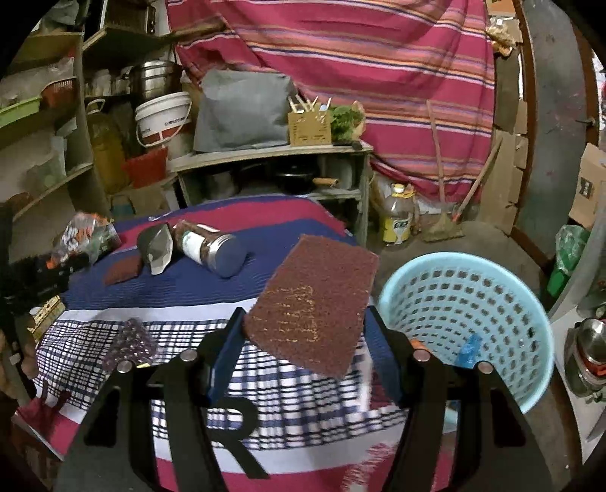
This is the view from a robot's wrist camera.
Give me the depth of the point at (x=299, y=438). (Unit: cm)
14.0
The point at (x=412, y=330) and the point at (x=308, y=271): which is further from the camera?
point at (x=412, y=330)
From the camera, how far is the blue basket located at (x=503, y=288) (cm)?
25.2
